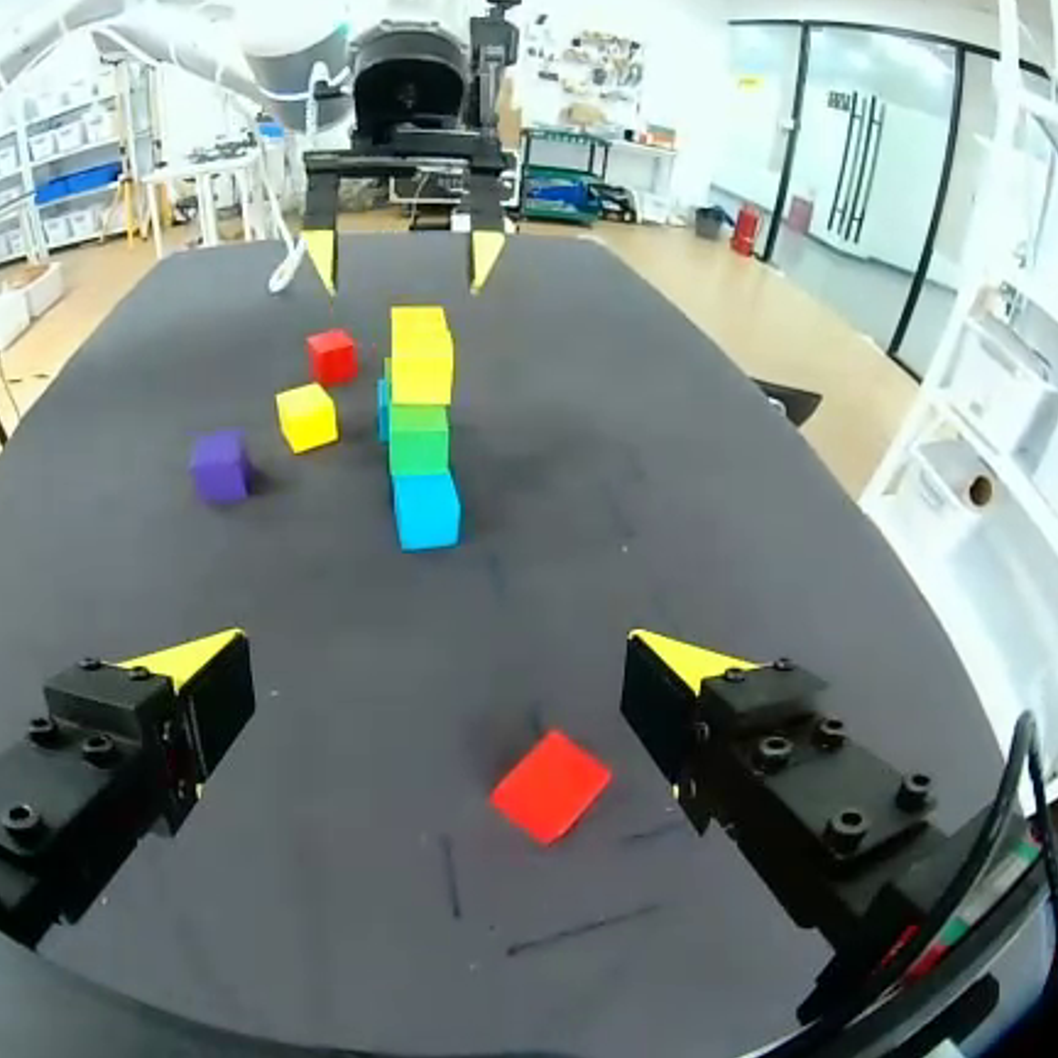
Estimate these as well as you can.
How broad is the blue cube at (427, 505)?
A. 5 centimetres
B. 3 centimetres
B

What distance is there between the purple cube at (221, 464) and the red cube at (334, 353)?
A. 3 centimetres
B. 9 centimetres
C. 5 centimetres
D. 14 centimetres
D

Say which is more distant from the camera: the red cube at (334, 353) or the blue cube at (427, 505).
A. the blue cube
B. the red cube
B

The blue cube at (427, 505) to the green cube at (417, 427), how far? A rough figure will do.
4 centimetres

